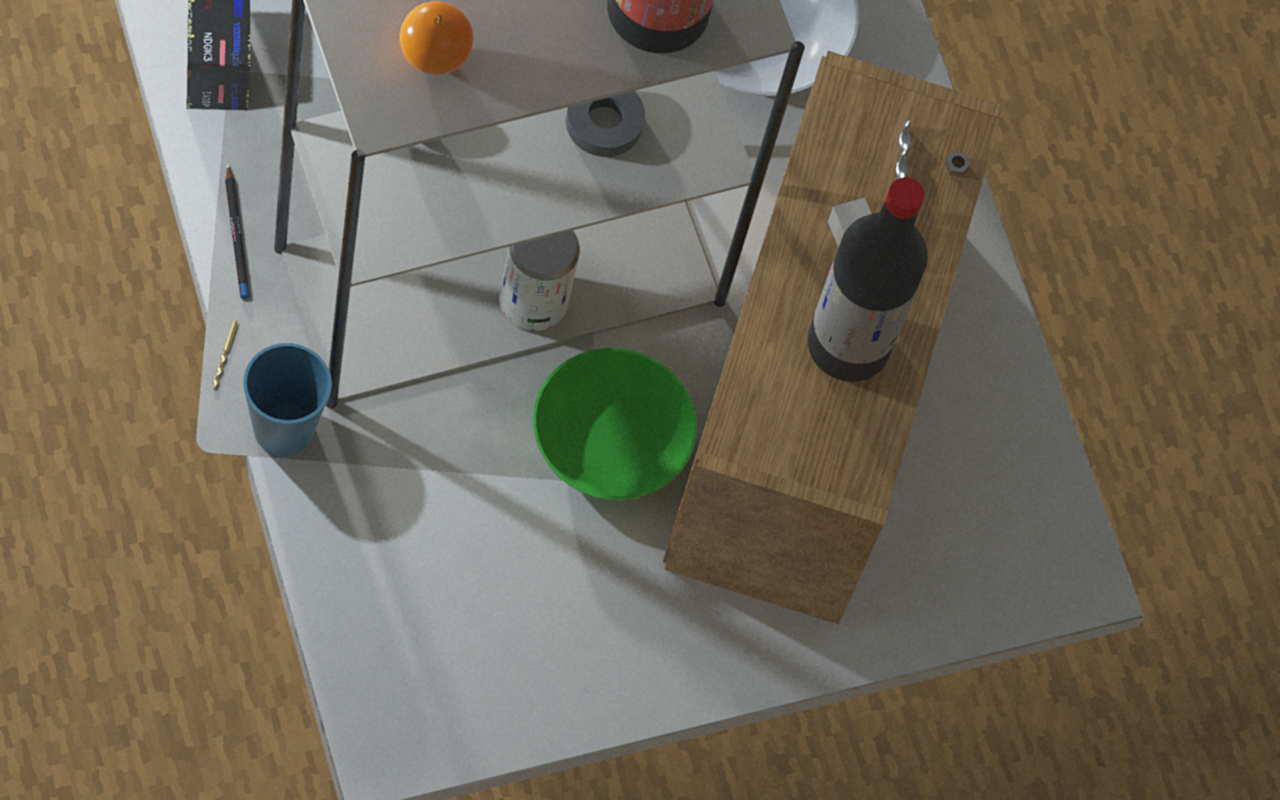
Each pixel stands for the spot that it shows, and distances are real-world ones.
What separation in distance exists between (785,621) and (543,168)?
1.600 ft

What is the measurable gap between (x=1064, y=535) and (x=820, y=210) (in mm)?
420

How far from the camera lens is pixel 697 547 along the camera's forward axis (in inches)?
149.64

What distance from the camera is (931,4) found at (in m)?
5.012

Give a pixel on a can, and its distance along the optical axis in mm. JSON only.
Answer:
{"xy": [539, 281], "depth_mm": 3840}

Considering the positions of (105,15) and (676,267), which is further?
(105,15)

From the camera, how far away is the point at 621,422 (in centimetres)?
392.0

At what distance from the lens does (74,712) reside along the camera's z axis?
14.881 feet

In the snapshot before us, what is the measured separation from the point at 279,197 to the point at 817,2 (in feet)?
2.000

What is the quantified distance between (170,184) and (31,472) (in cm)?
76.4

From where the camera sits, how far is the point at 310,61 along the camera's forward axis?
159.08 inches

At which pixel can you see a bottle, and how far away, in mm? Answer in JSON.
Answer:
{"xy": [870, 287], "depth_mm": 3519}

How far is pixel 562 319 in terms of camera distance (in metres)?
3.953

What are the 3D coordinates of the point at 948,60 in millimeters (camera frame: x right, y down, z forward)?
(370, -407, 4984)

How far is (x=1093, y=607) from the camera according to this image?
3.903 m

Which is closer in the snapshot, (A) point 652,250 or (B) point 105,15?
(A) point 652,250

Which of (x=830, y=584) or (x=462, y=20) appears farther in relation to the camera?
(x=830, y=584)

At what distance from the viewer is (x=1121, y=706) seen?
4676 millimetres

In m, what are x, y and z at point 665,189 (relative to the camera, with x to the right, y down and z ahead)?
(0.023, -0.189, 3.736)
